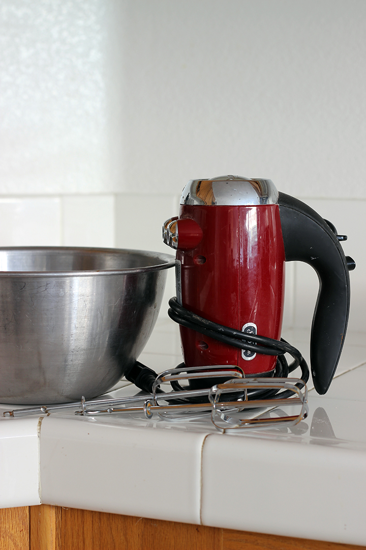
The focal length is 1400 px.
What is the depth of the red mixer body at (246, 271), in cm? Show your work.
Edges: (261, 179), (261, 376)
Physical size ~ 17.0 cm
Size in pixels = 376 - 179 = 197 px
Depth = focal length * physical size / size in pixels = 1400 * 17.0 / 197 = 120.8 cm
